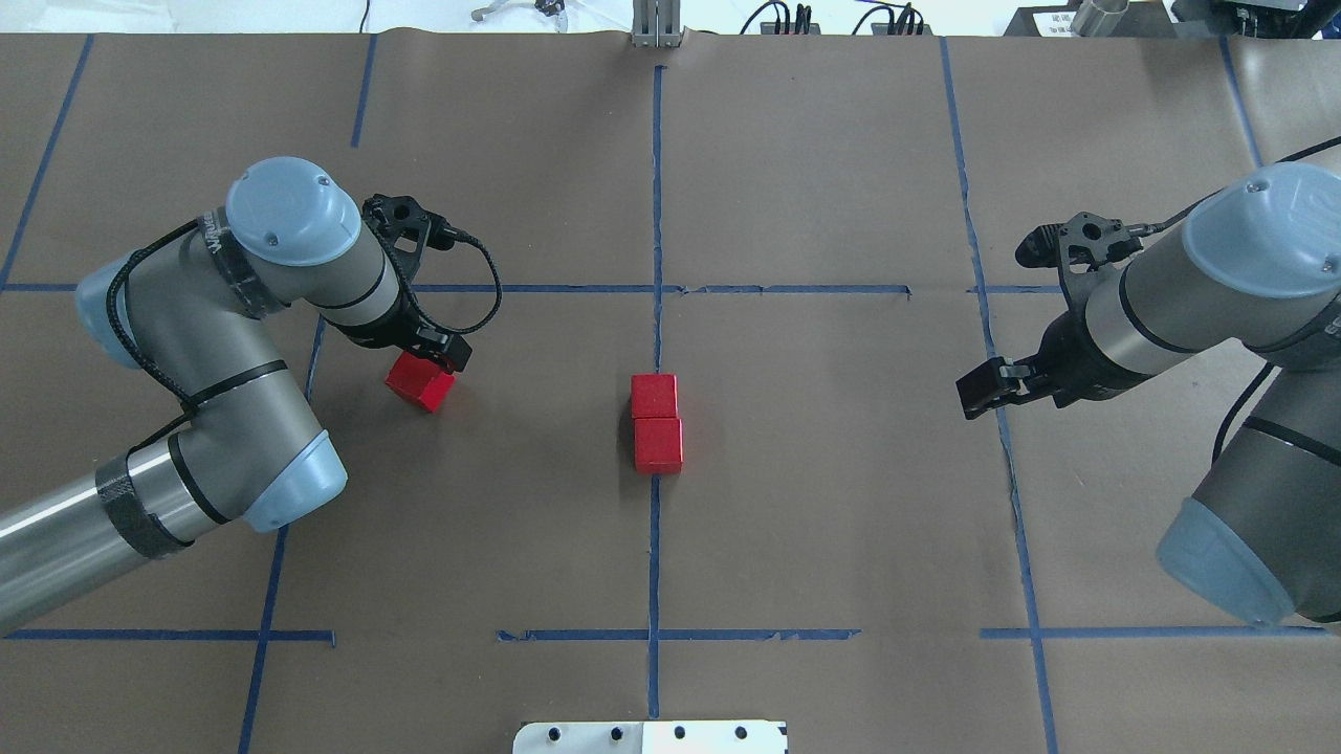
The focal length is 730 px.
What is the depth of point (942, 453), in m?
0.825
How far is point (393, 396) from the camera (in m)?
0.847
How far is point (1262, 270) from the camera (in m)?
0.395
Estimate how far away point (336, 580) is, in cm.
77.0
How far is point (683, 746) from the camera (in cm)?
70.5
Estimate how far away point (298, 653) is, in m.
0.744
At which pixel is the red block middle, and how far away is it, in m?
(653, 394), 0.794 m
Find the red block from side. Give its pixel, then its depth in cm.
(658, 441), 77.9 cm
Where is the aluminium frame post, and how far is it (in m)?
(656, 23), 0.992 m
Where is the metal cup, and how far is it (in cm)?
(1093, 18), 107.8 cm
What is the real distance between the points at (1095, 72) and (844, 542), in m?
0.763
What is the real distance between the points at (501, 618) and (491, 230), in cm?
46.9
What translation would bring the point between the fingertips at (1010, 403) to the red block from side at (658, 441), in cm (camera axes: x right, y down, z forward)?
-33.4, 4.3, 8.8
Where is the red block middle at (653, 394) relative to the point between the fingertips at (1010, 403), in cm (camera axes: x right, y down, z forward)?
-34.0, -0.6, 10.3
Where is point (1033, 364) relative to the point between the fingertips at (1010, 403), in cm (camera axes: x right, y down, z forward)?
-2.8, -3.5, -10.2
